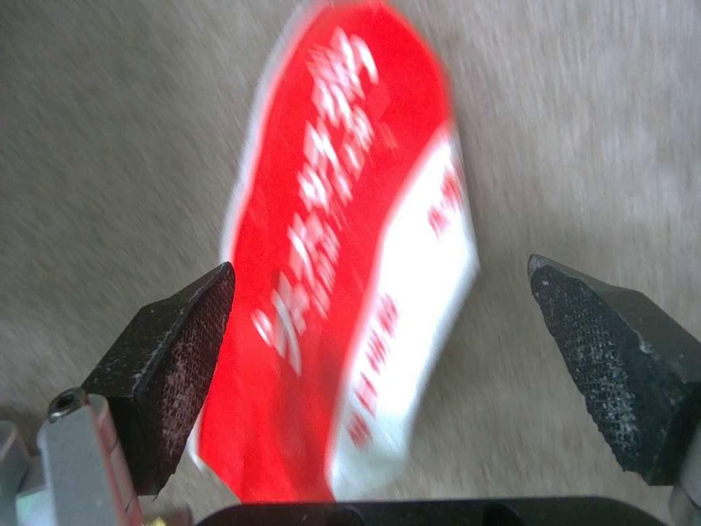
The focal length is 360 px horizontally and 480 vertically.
how far between the surface at (671, 451) and the surface at (131, 348)
Answer in a sentence.
Answer: My estimate is 0.117 m.
Relative to the camera, is the surface at (133, 388) farther off than the surface at (572, 306)?
Answer: no
How much distance separates the camera from the surface at (617, 322)? Tell me briefly.
Answer: Close to 0.082 m.
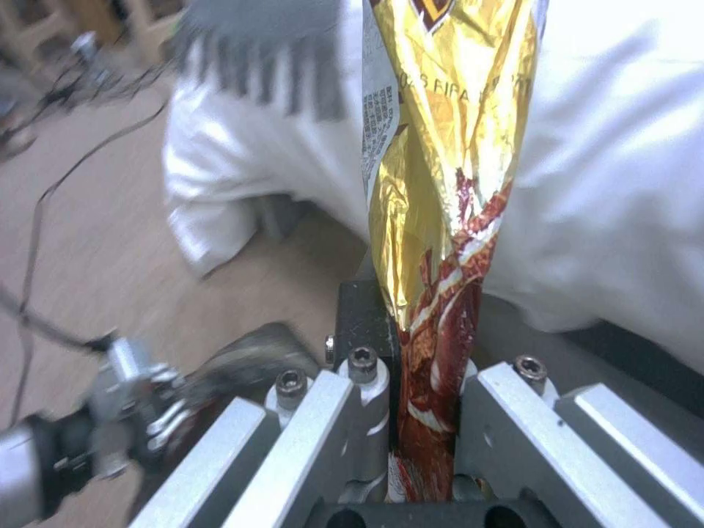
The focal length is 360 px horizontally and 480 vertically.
how far between the surface at (232, 117) and the surface at (221, 100)
Answer in a sentence.
Answer: My estimate is 0.025 m.
How much distance separates the camera from the surface at (221, 100)? Tell me briefly.
Answer: Close to 0.490 m.
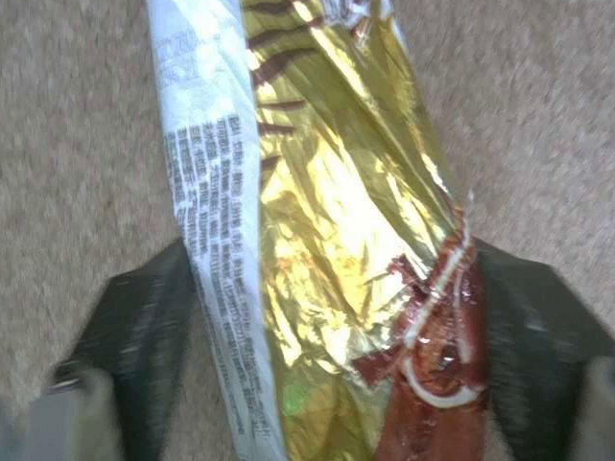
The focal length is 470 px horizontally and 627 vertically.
how far between the surface at (546, 341) and the gold foil wrapper @ (336, 227)
Answer in a sentence.
Answer: My estimate is 0.042 m.
How much distance separates the camera from the surface at (555, 342)? Tell me briefly.
Answer: Close to 0.084 m.
